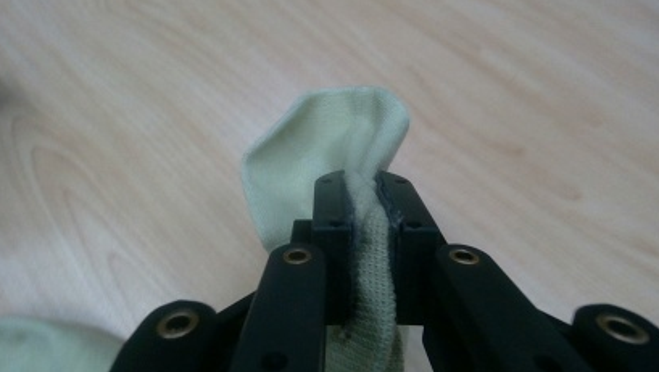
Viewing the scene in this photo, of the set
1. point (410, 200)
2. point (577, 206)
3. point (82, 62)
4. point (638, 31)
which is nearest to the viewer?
point (410, 200)

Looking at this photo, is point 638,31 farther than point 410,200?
Yes

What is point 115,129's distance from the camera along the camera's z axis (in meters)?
0.21

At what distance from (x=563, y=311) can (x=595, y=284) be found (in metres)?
0.03

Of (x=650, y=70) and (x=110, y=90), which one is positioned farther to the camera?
(x=650, y=70)

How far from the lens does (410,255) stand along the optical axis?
77mm

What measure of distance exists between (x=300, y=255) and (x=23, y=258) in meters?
0.18

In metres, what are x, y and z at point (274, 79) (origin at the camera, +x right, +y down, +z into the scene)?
(-0.038, -0.074, 0.243)

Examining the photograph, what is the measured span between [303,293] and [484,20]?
30.6cm

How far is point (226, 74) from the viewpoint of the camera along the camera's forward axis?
0.792ft

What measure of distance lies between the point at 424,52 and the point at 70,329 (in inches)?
10.96

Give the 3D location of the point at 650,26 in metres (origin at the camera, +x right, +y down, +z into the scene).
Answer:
(0.272, -0.136, 0.301)

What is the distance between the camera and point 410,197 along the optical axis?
9.0cm

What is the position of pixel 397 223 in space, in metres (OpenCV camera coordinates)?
(0.016, 0.009, 0.081)

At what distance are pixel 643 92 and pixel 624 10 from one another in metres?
0.10

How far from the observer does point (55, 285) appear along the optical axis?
172 millimetres

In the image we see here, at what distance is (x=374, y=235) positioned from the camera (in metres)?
0.09

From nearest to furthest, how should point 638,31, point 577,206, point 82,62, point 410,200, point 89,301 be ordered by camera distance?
1. point 410,200
2. point 89,301
3. point 577,206
4. point 82,62
5. point 638,31

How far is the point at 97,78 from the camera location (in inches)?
9.15

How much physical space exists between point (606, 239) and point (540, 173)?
0.170ft

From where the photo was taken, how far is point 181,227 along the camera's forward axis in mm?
190

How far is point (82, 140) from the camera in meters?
0.21

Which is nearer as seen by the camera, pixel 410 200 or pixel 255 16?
pixel 410 200
